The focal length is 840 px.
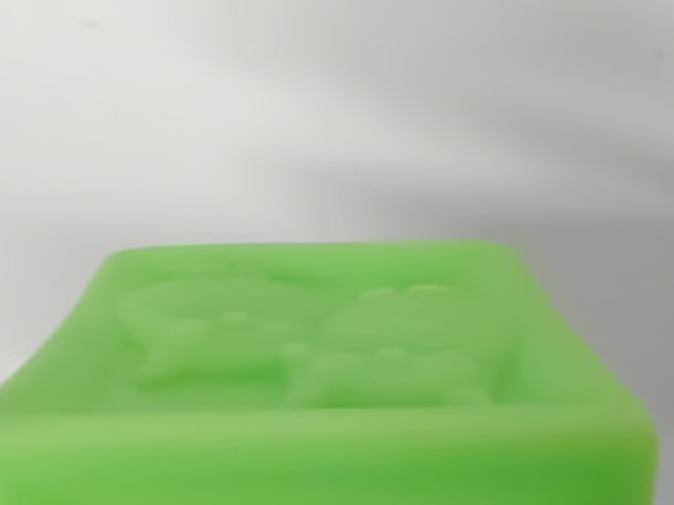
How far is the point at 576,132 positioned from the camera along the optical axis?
8.02 inches

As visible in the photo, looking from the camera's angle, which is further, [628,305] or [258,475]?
[628,305]

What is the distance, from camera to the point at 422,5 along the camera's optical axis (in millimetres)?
196

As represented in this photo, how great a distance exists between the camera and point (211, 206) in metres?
0.208

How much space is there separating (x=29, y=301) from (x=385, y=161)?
9.6 centimetres

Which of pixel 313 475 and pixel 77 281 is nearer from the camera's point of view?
pixel 313 475

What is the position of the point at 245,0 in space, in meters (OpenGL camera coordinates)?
(-0.021, 0.058, -0.196)

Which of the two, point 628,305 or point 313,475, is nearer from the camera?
point 313,475

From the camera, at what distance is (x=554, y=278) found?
21.3 cm

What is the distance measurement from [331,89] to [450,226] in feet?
0.146

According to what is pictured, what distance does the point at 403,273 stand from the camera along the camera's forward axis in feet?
0.352

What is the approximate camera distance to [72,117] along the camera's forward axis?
0.202 metres

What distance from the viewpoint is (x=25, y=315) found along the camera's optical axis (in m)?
0.215

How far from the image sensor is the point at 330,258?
0.109 m

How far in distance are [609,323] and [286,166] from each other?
9.1 centimetres

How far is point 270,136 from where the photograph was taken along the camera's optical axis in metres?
0.204

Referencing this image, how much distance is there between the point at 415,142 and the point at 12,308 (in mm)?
109

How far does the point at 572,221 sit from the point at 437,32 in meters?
0.057

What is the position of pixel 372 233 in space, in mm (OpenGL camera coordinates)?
(9, 5, -210)

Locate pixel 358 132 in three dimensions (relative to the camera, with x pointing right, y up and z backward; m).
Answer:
(0.005, 0.029, -0.204)

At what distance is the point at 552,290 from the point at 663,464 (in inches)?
2.30
